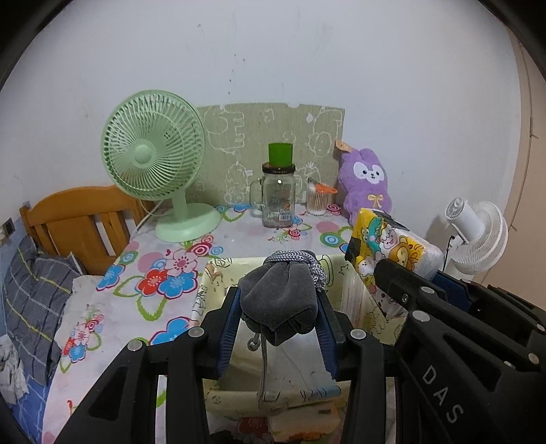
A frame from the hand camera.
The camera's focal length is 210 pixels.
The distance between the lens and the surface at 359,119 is 18.9 in.
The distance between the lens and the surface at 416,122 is 18.6 in.
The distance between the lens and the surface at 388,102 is 17.6 in.
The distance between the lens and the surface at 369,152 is 20.0 in.
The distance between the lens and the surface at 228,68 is 15.5 in.
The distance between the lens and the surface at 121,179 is 12.2 in.
